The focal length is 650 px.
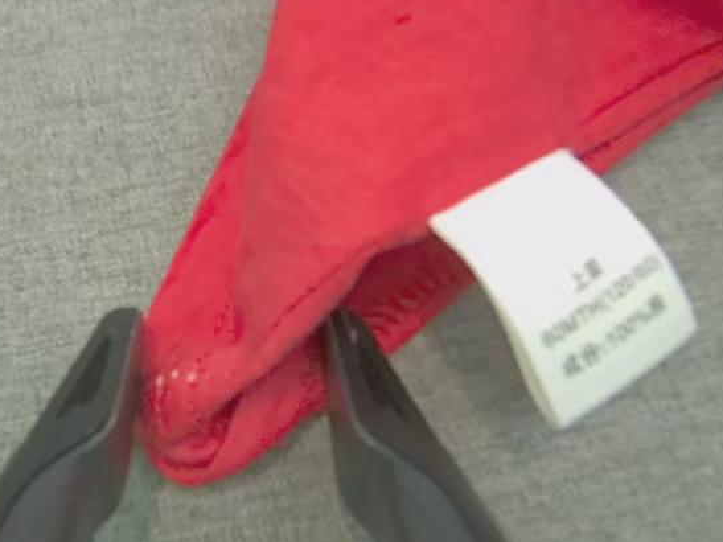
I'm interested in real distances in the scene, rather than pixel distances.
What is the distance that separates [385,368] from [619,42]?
7.4cm

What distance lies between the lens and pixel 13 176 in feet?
0.36

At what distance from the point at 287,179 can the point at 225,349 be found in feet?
0.09

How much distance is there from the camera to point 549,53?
0.12 metres

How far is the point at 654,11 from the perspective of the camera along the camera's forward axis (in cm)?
12.6

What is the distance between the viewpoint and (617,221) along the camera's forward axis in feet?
0.31

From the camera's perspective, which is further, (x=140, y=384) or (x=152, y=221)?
(x=152, y=221)

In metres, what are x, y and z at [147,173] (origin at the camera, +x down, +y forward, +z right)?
(-0.018, 0.115, -0.039)

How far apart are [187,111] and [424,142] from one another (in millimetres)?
51

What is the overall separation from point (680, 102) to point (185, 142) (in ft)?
0.29

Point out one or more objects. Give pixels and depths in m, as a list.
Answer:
- white label (566, 284): 0.089 m

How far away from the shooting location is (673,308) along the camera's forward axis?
0.10m

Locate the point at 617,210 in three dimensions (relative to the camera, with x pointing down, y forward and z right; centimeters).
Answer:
(-0.8, 9.5, 3.3)

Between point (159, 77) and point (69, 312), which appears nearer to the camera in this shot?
point (69, 312)

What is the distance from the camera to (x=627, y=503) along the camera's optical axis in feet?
0.35

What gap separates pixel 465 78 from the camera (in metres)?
0.10

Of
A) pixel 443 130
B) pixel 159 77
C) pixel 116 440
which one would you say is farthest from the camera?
pixel 159 77

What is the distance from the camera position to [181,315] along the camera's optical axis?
100 millimetres
